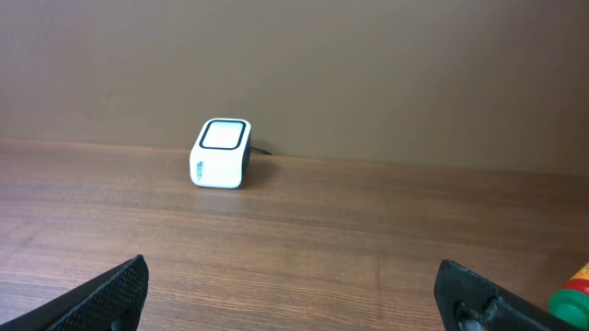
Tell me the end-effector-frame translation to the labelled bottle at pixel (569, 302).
right 0.252 m, down 0.155 m and forward 0.124 m
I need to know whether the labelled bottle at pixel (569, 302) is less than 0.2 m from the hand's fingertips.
no
